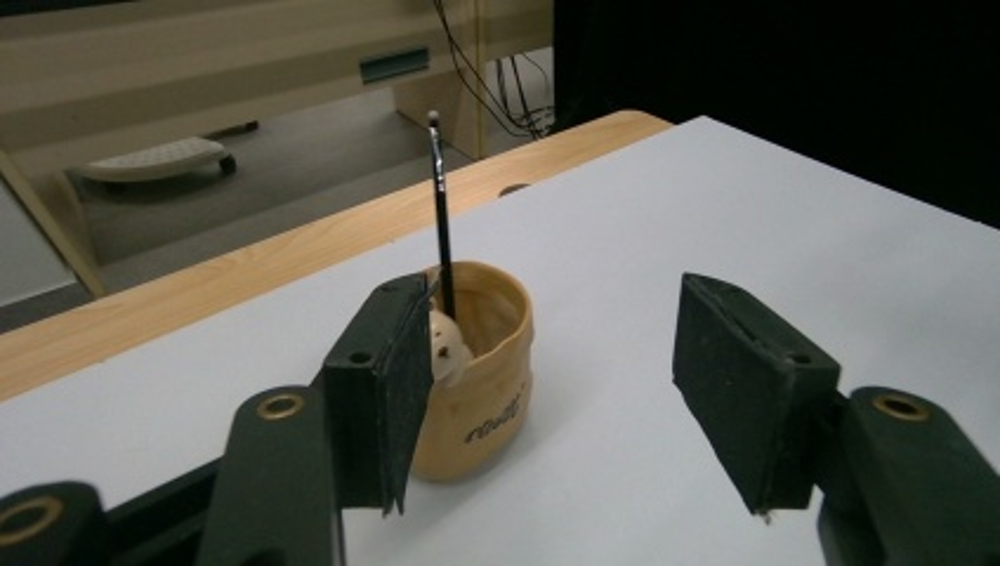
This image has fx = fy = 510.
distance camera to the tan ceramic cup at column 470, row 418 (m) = 0.22
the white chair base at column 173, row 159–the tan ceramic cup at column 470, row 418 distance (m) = 1.73
